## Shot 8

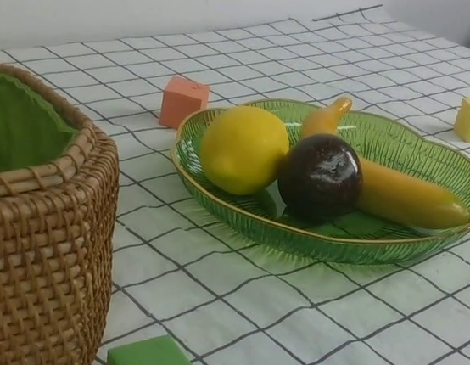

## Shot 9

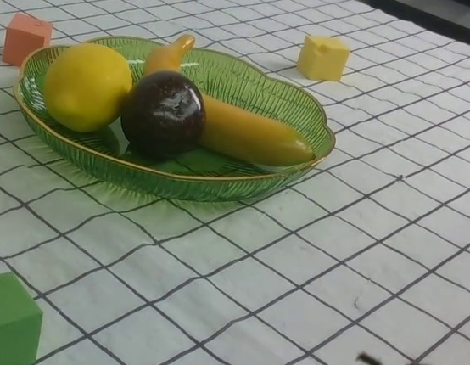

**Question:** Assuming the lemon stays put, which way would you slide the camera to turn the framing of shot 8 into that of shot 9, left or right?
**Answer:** Right

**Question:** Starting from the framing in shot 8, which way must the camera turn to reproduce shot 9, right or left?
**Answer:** Right

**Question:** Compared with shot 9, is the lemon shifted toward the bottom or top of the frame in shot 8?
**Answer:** Bottom

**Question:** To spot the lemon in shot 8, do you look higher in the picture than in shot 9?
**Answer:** No

